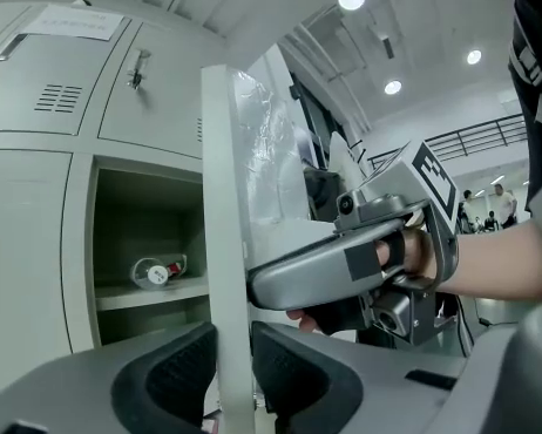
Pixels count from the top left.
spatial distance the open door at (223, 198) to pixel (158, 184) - 29.6 cm
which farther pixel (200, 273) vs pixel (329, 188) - Pixel (329, 188)
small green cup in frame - No
